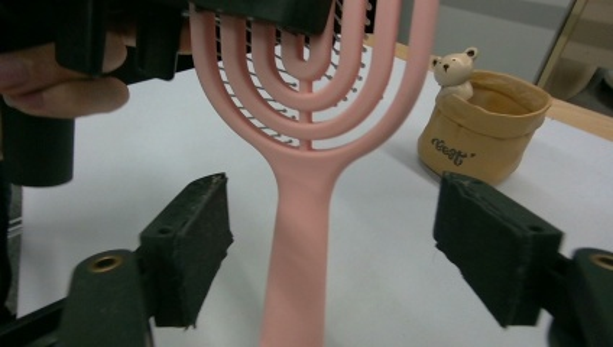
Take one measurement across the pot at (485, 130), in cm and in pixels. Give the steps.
True size ≈ 9.8 cm
Opposite edges: (440, 174), (498, 72)
Apparent size = √((498 − 440)² + (174 − 72)²) = 117 px
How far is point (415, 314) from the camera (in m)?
0.19
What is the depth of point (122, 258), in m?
0.07
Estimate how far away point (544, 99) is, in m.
0.23
